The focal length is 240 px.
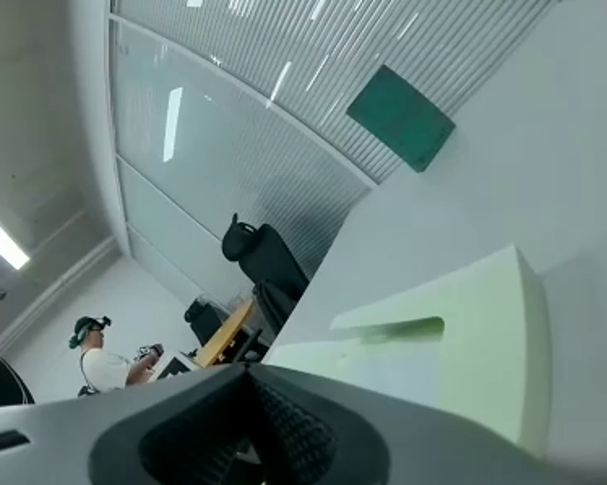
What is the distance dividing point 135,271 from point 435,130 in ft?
13.59

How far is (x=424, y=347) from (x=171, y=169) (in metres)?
1.76

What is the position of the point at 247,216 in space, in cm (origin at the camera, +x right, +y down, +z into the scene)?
(-34.6, -16.4, 149.6)

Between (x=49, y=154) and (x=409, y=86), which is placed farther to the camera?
(x=49, y=154)

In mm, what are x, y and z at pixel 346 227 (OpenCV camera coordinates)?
(171, -58, 986)

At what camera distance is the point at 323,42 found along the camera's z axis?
2.385 feet

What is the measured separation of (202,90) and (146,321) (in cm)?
342.7

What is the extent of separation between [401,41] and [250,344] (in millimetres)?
1518

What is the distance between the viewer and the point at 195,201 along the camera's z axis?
64.54 inches

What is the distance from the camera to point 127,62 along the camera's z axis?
1031 millimetres

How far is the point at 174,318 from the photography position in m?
3.35

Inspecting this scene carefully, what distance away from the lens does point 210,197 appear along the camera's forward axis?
1541mm

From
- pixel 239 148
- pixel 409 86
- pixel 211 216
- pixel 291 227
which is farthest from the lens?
pixel 211 216

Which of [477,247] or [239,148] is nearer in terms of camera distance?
[477,247]

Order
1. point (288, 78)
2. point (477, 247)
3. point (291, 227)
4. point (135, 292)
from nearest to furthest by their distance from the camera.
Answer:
point (477, 247) < point (288, 78) < point (291, 227) < point (135, 292)

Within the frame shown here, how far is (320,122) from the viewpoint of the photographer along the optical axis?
932mm

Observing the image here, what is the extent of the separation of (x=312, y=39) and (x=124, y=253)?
13.193 feet

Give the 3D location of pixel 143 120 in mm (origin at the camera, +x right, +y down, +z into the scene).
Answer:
(-1028, -830, 1313)

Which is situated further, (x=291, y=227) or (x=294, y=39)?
(x=291, y=227)

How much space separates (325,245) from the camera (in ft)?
4.50

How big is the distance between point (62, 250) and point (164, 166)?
9.224 feet

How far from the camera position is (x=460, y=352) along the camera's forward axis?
0.496 ft

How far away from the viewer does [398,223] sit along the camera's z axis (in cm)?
57.5
